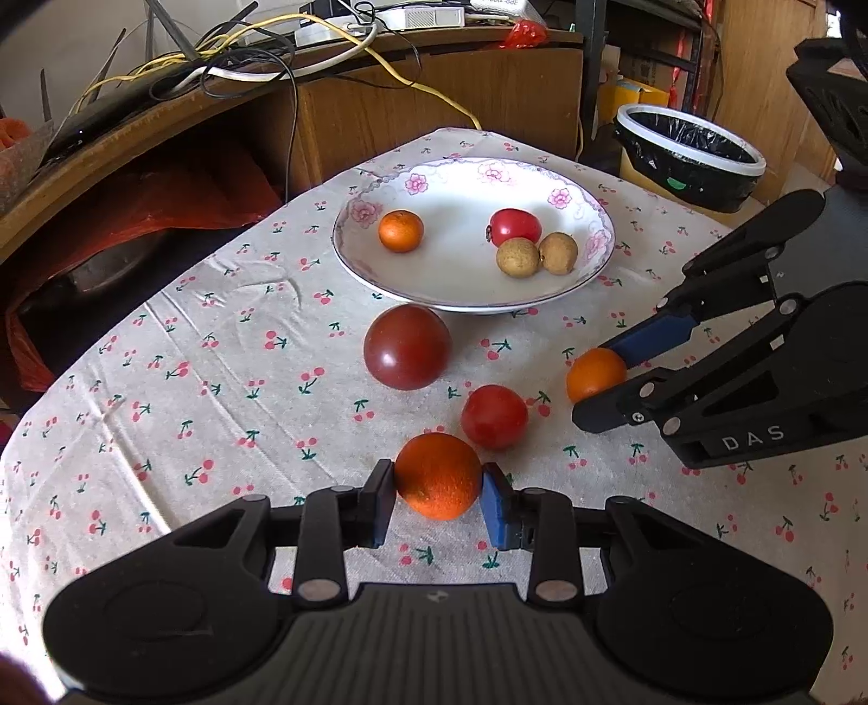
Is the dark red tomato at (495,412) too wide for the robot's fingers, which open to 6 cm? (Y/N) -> N
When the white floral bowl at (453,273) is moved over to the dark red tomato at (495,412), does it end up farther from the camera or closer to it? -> Closer
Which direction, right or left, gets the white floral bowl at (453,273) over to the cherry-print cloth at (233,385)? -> Left
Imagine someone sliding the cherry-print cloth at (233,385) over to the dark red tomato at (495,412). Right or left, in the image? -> Right
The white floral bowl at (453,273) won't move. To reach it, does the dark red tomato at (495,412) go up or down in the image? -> Up
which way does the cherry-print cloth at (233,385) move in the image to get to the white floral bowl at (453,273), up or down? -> Up
